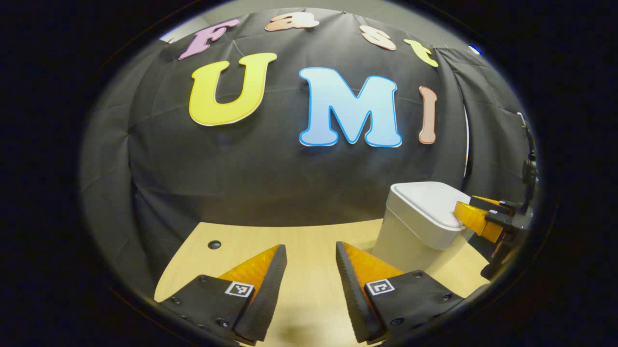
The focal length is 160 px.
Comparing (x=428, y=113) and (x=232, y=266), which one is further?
(x=428, y=113)

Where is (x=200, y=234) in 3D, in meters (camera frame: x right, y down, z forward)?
(-0.461, 0.272, 0.500)

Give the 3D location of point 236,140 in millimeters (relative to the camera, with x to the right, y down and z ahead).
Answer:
(-249, -148, 481)

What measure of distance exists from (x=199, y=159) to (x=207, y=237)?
0.360m

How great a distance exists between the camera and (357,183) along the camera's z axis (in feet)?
1.811

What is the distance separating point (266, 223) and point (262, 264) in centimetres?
52.3

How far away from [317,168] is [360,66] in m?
0.502

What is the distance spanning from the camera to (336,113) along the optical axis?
0.471m

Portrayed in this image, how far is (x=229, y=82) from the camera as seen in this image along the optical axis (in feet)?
1.342

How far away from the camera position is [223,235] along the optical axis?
0.522 m

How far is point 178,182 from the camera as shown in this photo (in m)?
0.508

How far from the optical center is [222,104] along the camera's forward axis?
1.401 ft

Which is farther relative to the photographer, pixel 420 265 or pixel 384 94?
pixel 384 94

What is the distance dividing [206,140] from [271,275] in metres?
0.573

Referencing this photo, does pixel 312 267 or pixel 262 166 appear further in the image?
pixel 262 166

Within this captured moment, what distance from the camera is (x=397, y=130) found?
0.502 metres

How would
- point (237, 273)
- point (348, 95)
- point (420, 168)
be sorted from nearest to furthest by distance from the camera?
point (237, 273), point (348, 95), point (420, 168)

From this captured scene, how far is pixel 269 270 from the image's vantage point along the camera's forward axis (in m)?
0.092

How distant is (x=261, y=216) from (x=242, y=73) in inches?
25.09

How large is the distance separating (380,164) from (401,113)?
0.264m

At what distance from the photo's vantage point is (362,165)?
53.0 cm

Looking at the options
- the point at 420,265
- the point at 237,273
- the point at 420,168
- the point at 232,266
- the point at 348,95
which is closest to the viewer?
the point at 237,273

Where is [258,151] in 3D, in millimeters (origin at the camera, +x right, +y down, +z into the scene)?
(-170, -105, 497)
